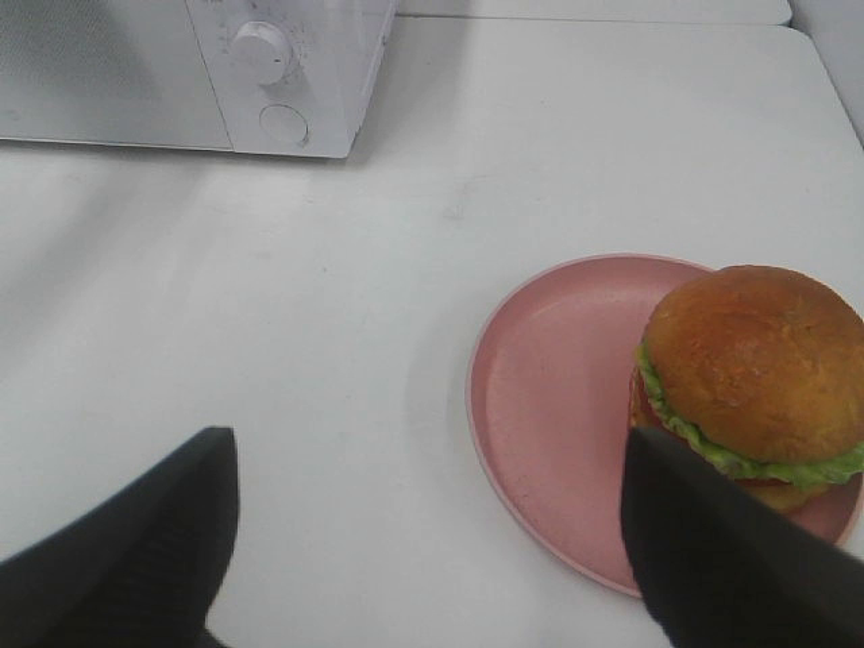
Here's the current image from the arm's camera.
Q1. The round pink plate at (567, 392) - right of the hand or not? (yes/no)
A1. Yes

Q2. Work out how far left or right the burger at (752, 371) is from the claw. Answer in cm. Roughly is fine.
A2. 14 centimeters right

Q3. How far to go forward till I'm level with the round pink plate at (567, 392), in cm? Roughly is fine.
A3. Approx. 24 centimeters

